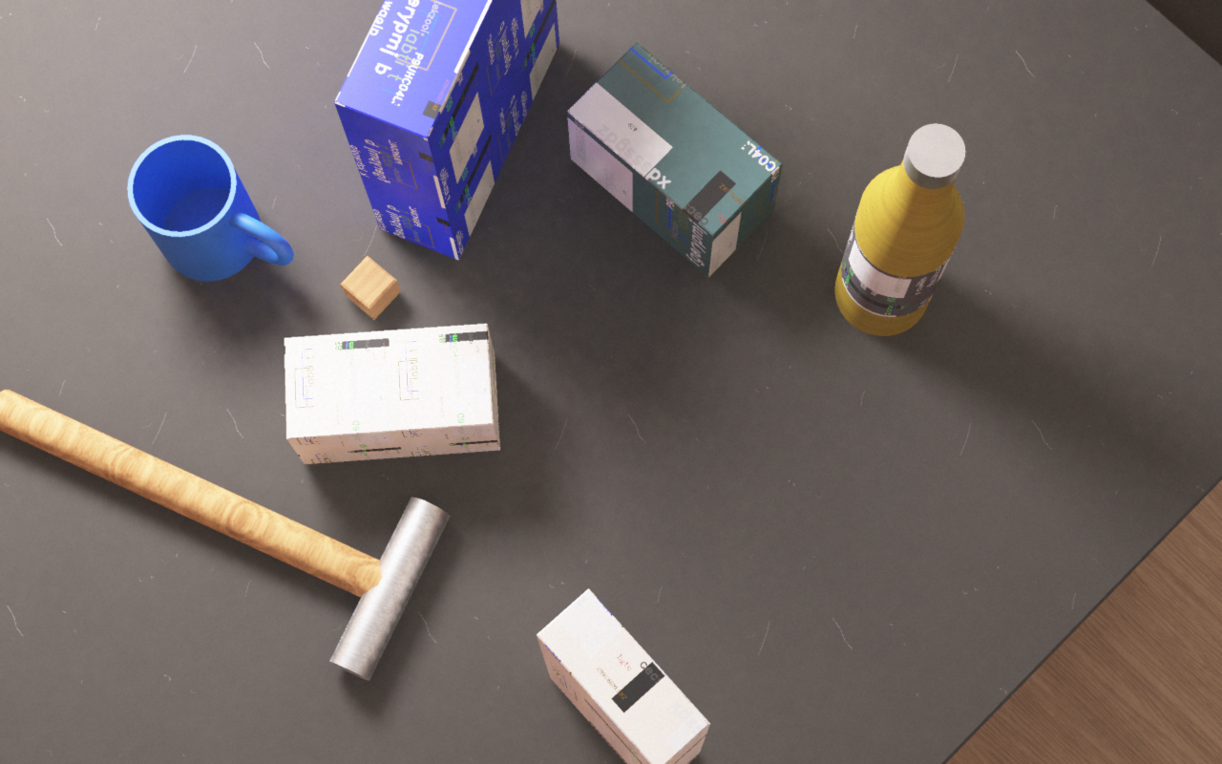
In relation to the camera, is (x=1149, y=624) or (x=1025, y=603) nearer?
(x=1025, y=603)

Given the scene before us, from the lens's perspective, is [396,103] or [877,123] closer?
[396,103]

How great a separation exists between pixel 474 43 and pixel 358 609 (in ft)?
1.128

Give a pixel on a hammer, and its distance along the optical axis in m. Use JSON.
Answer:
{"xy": [253, 524], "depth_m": 1.170}

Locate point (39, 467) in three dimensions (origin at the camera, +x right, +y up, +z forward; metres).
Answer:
(-0.356, -0.053, 1.207)

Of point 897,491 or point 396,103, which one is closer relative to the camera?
point 396,103

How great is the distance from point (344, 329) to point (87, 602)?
0.230 metres

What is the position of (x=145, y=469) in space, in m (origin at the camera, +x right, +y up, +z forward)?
(-0.284, -0.053, 1.180)

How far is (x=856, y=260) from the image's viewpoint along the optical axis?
3.731ft

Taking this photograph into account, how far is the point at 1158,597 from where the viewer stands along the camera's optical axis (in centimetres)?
209.3

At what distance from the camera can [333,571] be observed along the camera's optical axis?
1.163 meters

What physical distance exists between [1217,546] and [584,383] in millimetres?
1132

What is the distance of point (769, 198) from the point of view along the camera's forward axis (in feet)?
3.974

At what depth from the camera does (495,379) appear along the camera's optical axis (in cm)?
121.7

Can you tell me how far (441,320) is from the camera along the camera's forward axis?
1231 millimetres

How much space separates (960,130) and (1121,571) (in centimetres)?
30.3

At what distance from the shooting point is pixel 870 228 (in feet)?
3.578

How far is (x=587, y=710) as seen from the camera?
43.20 inches
